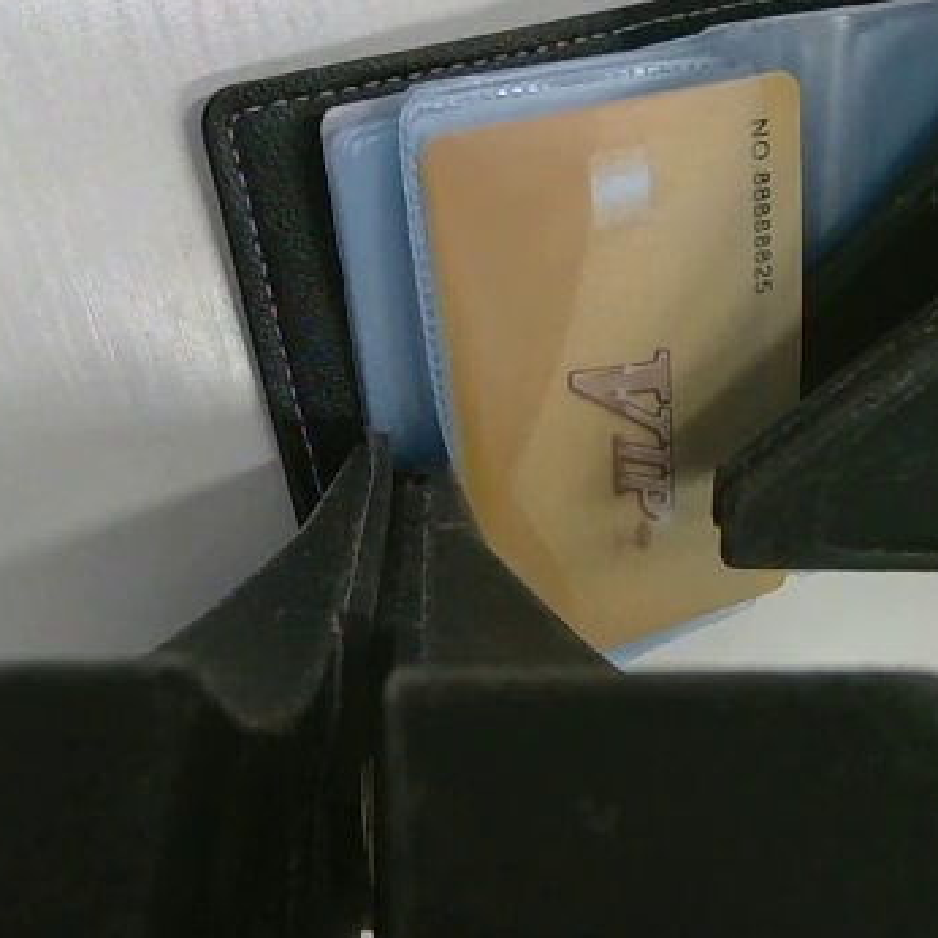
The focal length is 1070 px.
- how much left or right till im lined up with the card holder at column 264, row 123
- left by 1.8 cm
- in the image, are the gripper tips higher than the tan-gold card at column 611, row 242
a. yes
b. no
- b. no
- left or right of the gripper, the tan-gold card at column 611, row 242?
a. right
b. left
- a. right
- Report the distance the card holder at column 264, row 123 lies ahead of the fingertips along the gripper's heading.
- 2.6 cm
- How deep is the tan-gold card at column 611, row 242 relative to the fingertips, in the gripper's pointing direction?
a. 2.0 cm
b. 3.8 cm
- a. 2.0 cm
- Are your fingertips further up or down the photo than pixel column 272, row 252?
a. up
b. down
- b. down
